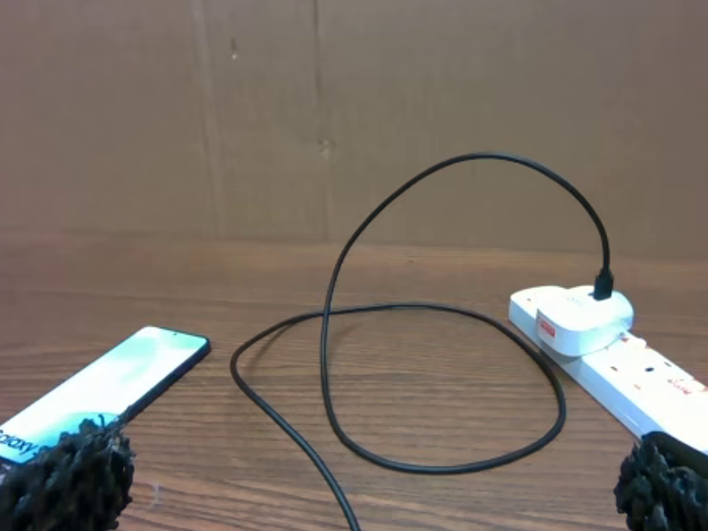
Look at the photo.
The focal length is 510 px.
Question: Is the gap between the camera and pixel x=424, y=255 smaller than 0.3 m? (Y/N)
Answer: N.

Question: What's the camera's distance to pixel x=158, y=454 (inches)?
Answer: 13.5 in.

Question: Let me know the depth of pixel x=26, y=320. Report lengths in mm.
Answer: 513 mm.

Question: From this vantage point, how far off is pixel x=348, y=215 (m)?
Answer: 0.638 m.

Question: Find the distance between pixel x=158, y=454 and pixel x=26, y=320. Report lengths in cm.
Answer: 26.4 cm.

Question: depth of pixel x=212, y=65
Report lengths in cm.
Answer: 60.1 cm.

